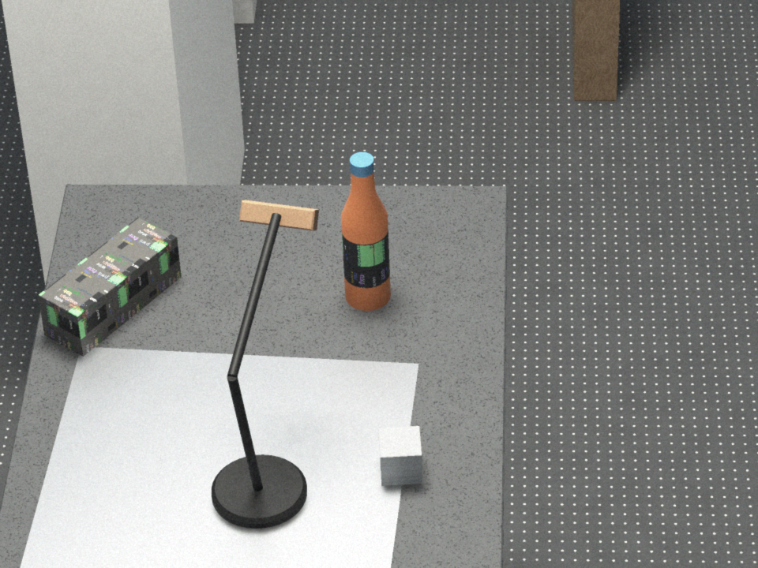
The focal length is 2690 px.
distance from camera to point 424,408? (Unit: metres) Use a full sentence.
The estimated depth of point 424,408 from the camera is 3.39 m.
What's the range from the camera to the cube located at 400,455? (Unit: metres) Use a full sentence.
Along the camera's viewing axis, the cube located at 400,455 is 3.26 m out.
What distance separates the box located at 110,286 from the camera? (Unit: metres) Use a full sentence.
As far as I can tell, the box located at 110,286 is 3.47 m from the camera.
